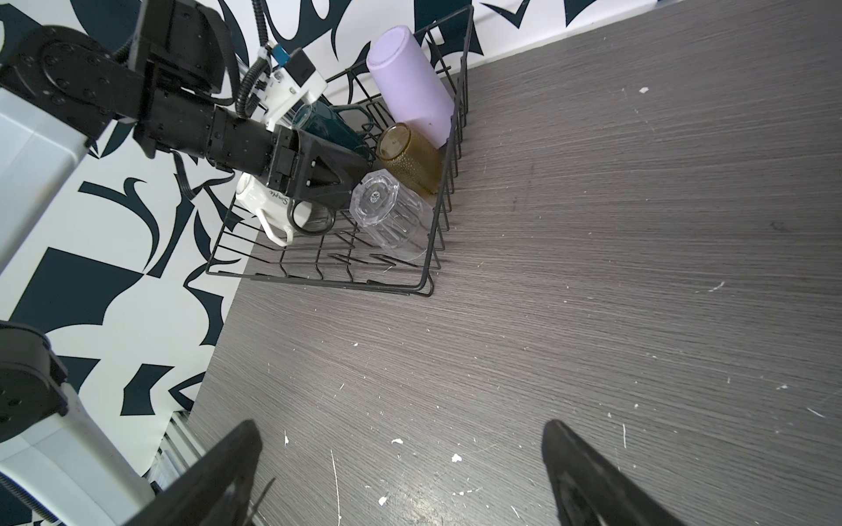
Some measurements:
Relative to where the gripper currently aims, the teal mug lies 13.6 centimetres left and 7.6 centimetres up.
The image puts the lilac tumbler at a depth of 35.7 centimetres.
In the camera picture, the jaws need to travel toward the lilac tumbler by going up.
Looking through the camera, the teal mug is about 42.9 centimetres away.
